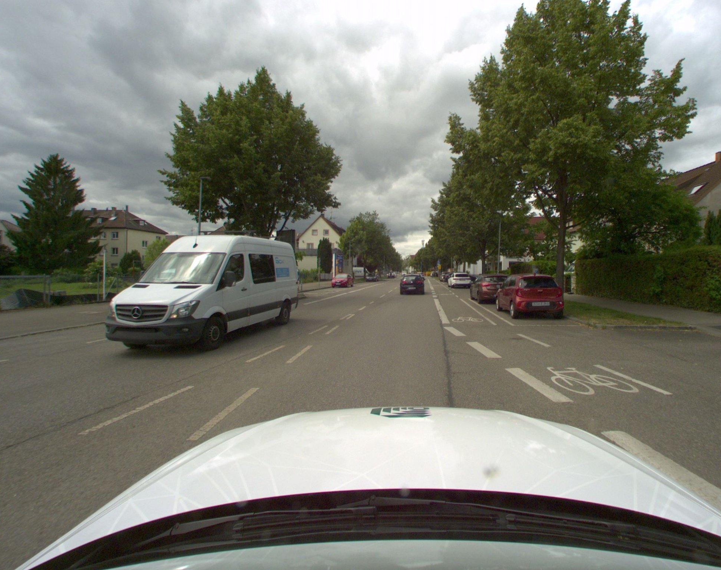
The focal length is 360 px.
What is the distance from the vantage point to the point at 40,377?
615 cm

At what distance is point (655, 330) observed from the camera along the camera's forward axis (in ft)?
27.8

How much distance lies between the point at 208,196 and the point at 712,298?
70.6 ft

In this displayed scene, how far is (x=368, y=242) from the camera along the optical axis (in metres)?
64.8

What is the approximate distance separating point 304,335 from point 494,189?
9.09 m

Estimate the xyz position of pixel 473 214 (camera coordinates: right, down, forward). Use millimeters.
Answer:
(10359, -6276, 31486)

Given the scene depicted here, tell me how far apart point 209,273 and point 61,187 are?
68687 millimetres

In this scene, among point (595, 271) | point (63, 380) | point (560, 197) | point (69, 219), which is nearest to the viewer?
point (63, 380)

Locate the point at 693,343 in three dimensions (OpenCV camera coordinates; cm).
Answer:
(706, 122, 698)

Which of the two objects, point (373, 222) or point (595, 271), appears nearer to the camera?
point (595, 271)

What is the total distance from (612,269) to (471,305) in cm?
705

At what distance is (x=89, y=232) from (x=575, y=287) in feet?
226

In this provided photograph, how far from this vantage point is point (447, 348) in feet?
23.6

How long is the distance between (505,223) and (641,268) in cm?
2050

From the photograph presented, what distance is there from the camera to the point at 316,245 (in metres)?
64.7

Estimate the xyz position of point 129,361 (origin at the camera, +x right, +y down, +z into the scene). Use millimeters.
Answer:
(-4226, 1376, 7197)

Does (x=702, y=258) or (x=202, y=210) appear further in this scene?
(x=202, y=210)

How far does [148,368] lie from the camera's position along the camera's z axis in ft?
21.3

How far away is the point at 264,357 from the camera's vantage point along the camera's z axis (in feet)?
23.0

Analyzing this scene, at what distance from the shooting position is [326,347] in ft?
25.5

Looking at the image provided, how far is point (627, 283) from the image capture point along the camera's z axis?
15.1 meters

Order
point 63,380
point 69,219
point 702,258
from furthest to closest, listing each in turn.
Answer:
point 69,219 > point 702,258 > point 63,380

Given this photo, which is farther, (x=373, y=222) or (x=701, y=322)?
(x=373, y=222)
